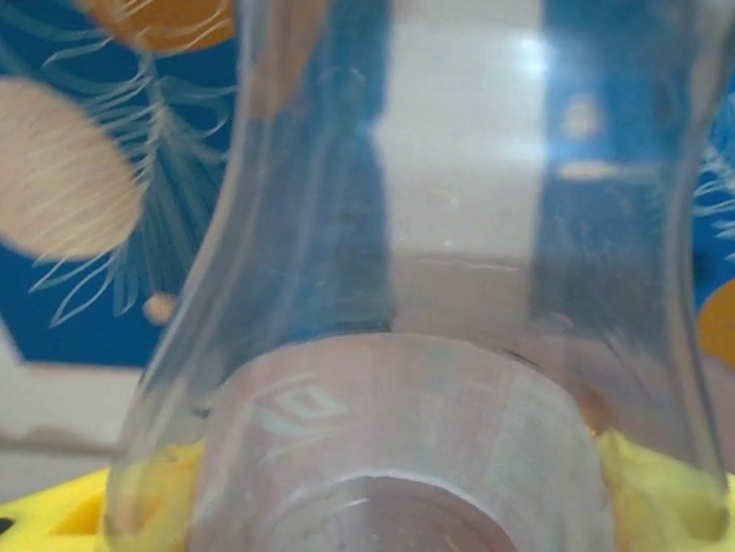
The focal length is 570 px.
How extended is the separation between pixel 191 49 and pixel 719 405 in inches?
17.22

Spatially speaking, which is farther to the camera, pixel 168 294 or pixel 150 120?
pixel 168 294

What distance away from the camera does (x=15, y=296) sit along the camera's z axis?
1.923 ft

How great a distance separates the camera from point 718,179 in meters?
0.406

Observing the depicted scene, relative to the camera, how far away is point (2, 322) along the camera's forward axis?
0.612 metres

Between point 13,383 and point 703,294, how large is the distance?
2.374 ft

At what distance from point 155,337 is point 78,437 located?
219 mm

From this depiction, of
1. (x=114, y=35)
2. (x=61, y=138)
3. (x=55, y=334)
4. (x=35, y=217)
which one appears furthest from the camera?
(x=55, y=334)

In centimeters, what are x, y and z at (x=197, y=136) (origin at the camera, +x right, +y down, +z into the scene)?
(-13.4, -11.0, 45.2)

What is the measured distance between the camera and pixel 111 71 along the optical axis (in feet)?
1.417

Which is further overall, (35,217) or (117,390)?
(117,390)

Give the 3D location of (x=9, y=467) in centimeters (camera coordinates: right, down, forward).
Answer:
(-41.8, 22.4, 69.3)

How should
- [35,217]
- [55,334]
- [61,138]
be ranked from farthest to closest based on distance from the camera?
[55,334], [35,217], [61,138]

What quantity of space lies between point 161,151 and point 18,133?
121 mm

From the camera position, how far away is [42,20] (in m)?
0.417

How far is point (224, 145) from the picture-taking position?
1.488 ft

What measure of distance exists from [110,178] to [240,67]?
0.162 m

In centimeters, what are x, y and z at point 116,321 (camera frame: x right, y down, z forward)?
(-25.2, 4.5, 58.7)

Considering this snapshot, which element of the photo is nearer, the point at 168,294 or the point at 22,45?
the point at 22,45

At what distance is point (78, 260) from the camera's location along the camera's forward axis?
54.7 cm

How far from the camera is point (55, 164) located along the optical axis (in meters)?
0.487

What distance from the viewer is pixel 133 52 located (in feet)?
1.381

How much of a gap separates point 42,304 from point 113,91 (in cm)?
26.0
